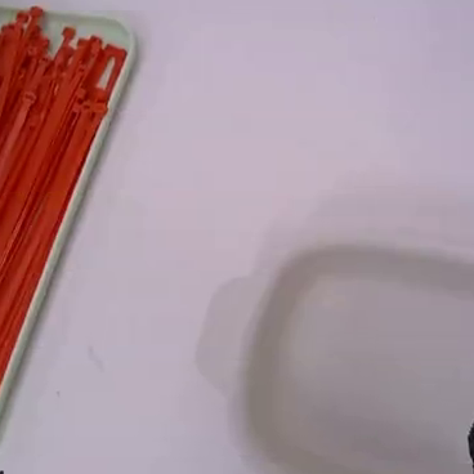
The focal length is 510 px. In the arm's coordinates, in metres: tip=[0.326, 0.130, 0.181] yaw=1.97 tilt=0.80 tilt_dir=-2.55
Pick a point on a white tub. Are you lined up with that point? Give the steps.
White tub: at (424, 367)
Spot straight below the gripper: (310, 417)
Error right in the picture: about 0.067 m
Error up in the picture: about 0.027 m
Picture right, in the arm's axes = (cos(yaw), sin(yaw)) = (cos(1.97), sin(1.97)) = (-0.389, 0.921)
Picture up, in the arm's axes = (-sin(yaw), cos(yaw)) = (-0.921, -0.389)
Move = error right * picture right + error up * picture up = 0.067 * (-0.389, 0.921) + 0.027 * (-0.921, -0.389) = (-0.051, 0.051) m
New position = tip + move = (0.326, 0.130) + (-0.051, 0.051) = (0.275, 0.181) m
Distance to move = sqrt((-0.051)^2 + 0.051^2) = 0.072 m
Lined up (within 0.02 m)? 0.072 >= 0.02, so no
